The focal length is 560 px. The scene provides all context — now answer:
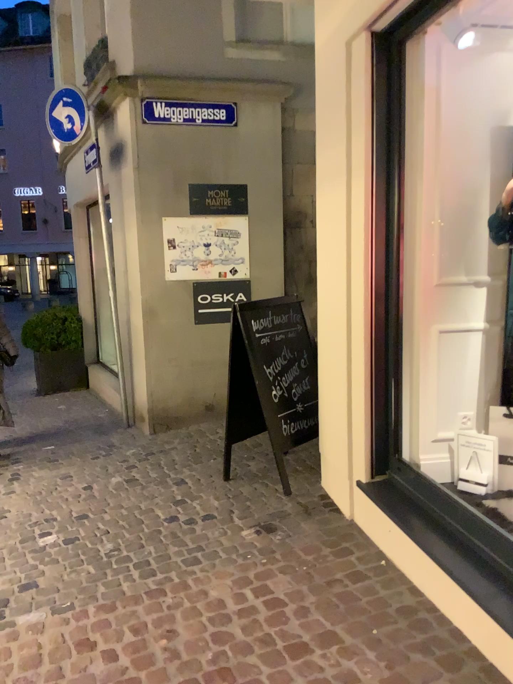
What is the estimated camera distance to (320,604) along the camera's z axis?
235 centimetres

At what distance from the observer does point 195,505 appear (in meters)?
3.49

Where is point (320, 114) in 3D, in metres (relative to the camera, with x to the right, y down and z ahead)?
(0.34, -1.13, 2.91)

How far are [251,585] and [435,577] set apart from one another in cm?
81

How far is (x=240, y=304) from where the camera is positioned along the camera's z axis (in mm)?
3746

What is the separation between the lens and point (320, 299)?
312cm

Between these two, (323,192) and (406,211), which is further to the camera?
(323,192)

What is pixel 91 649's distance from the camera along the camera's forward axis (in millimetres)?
2186

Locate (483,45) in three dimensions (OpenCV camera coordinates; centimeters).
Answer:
(108, -137, 267)

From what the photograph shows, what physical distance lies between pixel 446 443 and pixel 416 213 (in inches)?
45.7

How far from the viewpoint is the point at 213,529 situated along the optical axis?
314 centimetres

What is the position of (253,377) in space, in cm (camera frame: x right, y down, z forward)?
(-1, 27, 357)

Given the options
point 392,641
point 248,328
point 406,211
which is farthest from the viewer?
point 248,328

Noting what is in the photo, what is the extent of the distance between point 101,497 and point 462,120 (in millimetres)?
3080

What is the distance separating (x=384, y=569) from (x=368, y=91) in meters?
2.28

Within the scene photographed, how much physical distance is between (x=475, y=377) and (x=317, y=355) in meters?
0.85

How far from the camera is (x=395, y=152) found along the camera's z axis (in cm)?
275

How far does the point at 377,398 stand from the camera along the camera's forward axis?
2.95 metres

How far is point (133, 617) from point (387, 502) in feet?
4.17

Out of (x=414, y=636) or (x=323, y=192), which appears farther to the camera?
(x=323, y=192)

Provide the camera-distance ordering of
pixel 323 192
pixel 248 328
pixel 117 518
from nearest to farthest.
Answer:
pixel 323 192, pixel 117 518, pixel 248 328

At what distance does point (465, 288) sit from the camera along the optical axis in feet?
9.31

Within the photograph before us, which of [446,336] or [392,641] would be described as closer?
[392,641]
